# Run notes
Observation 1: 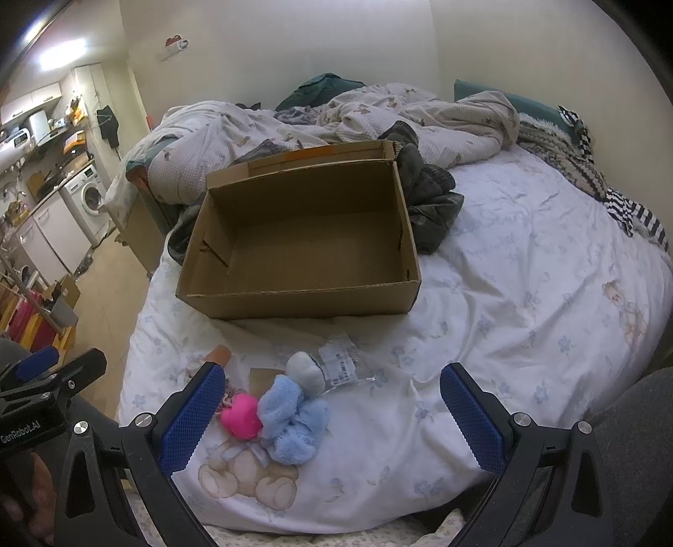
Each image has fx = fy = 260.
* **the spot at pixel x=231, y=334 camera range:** 33 cm
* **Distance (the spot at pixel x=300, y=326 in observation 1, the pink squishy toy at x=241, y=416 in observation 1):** 14 cm
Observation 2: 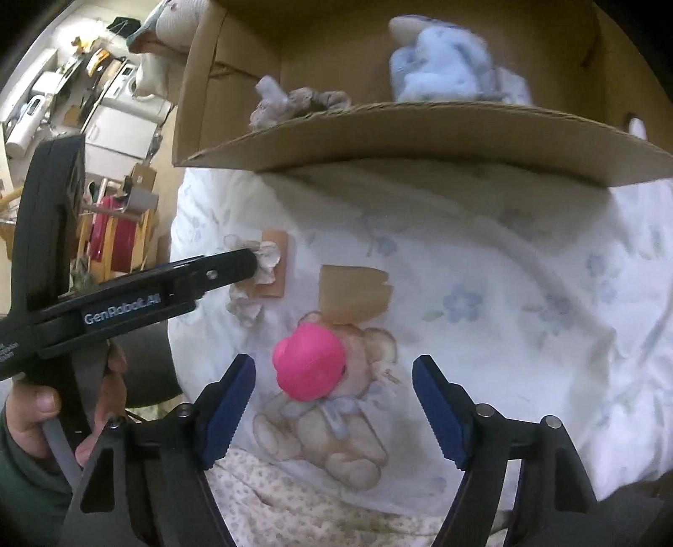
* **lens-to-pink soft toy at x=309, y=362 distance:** 14 cm
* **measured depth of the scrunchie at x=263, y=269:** 18 cm
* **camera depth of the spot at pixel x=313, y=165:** 18 cm
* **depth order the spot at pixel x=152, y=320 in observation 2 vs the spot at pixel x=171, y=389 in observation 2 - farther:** The spot at pixel x=171, y=389 in observation 2
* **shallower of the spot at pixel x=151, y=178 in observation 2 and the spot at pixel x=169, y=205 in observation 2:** The spot at pixel x=169, y=205 in observation 2
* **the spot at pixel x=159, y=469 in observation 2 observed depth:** 5 cm
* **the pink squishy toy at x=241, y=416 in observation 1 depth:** 22 cm
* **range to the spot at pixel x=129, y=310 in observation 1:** 111 cm
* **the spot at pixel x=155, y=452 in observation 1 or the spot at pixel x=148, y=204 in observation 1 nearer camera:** The spot at pixel x=155, y=452 in observation 1
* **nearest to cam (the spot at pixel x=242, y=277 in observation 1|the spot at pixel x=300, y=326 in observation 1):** The spot at pixel x=300, y=326 in observation 1
